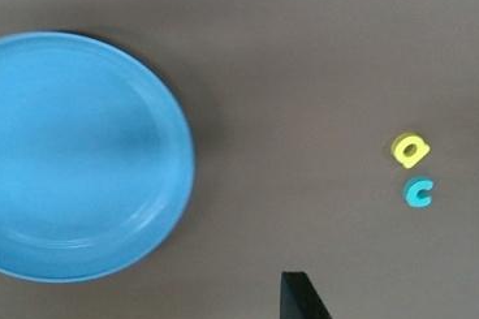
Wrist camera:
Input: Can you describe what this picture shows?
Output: A round blue plate and two small letter-shaped pieces, one yellow and one turquoise, lie on a plain grey-brown surface, with a dark gripper tip at the bottom edge.
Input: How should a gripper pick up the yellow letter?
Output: Close the fingers gently on its opposite sides, taking care not to knock the letter next to it.
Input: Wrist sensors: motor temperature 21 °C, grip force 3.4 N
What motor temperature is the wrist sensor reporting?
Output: The motor temperature is 21 °C.
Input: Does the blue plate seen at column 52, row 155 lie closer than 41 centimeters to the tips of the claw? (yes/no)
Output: yes
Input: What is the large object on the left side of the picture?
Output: A blue plate
